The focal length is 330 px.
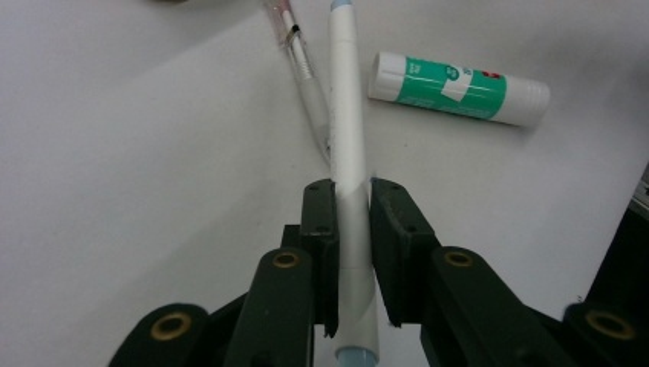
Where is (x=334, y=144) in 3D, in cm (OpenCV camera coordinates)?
(0.3, -1.1, 9.8)

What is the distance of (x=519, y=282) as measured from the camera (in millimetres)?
154

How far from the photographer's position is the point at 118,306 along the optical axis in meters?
0.125

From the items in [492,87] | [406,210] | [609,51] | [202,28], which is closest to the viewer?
[406,210]

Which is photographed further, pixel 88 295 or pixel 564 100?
pixel 564 100

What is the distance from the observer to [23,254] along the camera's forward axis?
12.9 centimetres

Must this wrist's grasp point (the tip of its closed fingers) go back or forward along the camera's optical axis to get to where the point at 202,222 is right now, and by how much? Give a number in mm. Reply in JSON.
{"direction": "forward", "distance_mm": 33}

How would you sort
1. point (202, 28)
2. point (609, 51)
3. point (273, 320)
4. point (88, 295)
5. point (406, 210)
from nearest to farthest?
point (273, 320)
point (406, 210)
point (88, 295)
point (202, 28)
point (609, 51)

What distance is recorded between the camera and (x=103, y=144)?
155 mm

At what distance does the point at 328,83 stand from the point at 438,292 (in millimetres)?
152

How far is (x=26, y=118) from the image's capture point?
155mm

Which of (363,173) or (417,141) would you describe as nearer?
(363,173)

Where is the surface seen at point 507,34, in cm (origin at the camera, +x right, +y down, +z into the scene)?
(13.4, -10.8, 23.9)

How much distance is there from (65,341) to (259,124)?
11.9 cm

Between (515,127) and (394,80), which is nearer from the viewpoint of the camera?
(394,80)

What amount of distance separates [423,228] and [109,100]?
169 mm

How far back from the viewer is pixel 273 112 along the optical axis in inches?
6.98

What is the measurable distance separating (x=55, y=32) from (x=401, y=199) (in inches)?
8.32

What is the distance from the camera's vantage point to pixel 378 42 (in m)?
0.215

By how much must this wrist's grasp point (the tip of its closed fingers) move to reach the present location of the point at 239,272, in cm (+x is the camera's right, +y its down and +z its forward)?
(-4.5, 3.1, 2.5)

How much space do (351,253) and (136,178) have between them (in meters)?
0.115

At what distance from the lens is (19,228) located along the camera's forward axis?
0.133 meters

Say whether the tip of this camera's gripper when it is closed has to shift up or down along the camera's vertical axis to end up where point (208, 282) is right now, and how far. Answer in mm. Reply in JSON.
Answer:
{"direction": "down", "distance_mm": 34}

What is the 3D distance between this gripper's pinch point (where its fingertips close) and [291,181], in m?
0.055

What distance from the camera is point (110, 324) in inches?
4.82

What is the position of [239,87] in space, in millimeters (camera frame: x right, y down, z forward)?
(-46, -52, 181)

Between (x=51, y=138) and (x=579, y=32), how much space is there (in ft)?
1.147
